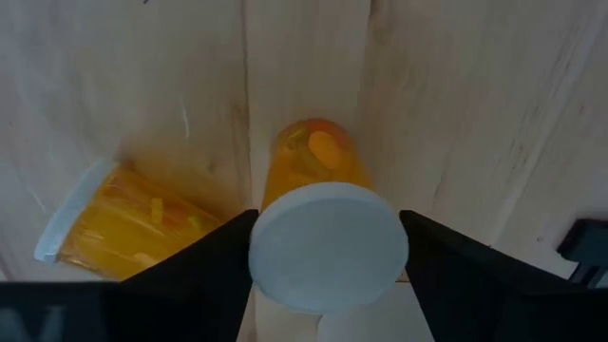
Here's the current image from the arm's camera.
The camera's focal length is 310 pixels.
Query: How far does the upright orange bottle at pixel (318, 171) lie from the point of view of this shot? Use cm.
Result: 11.0
Query: Compute the depth of the point at (400, 249) in camera coordinates. Use cm.
Result: 8.5
Query: Work out how much farther the point at (344, 168) lies from the camera than the point at (245, 250) does. Use cm.
Result: 3.4
Query: Say whether the point at (92, 243) sits closer to the lens than the point at (229, 293) does. Yes or no?
Result: No.
